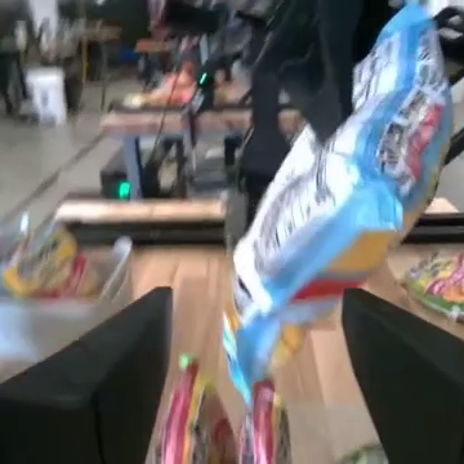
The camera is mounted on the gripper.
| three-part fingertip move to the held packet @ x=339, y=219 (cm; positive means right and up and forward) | +2.3, +1.8, +2.0 |
